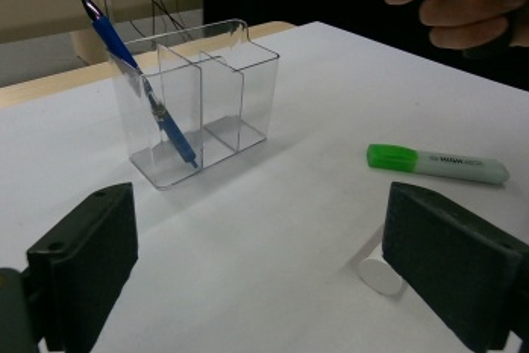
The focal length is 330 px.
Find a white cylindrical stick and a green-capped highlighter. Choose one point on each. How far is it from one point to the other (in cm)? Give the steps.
White cylindrical stick: at (378, 270), depth ≈ 20.4 cm
Green-capped highlighter: at (437, 162), depth ≈ 29.4 cm
Difference in the image plane ≈ 11.7 cm
Depth difference = 29.4 − 20.4 = 9.0 cm
Straight-line distance = √(difference in the image plane² + depth difference²) = √(11.7² + 9.0²) = 14.8 cm
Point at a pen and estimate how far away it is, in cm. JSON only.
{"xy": [176, 138], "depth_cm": 24.9}
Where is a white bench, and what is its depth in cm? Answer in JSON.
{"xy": [5, 184], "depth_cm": 26.8}
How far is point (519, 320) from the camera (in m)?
0.063
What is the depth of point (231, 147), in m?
0.300
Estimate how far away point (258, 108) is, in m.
0.294
